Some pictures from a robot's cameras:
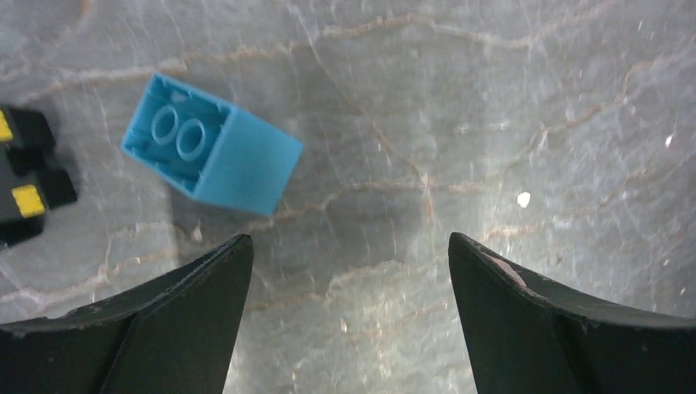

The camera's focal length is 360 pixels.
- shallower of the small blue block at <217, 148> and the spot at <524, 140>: the small blue block at <217, 148>
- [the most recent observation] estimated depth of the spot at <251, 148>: 11.9 centimeters
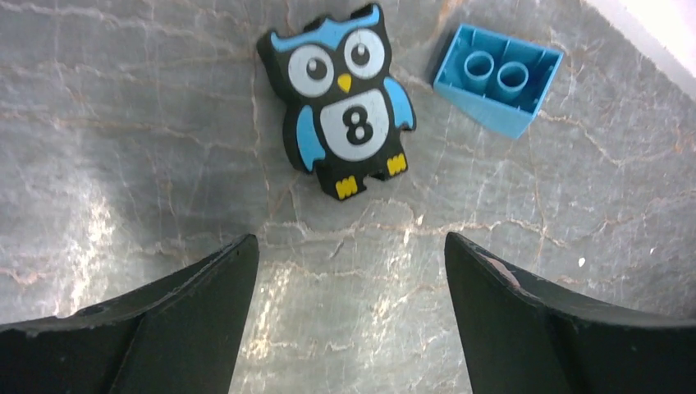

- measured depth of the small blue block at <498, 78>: 16.0 centimeters
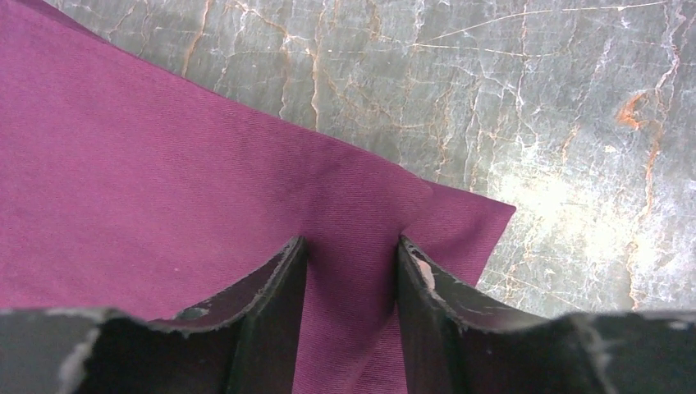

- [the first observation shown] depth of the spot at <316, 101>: 15.1 centimeters
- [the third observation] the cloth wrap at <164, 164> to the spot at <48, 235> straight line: 8.4 centimeters
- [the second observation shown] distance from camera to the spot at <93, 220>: 12.6 centimeters
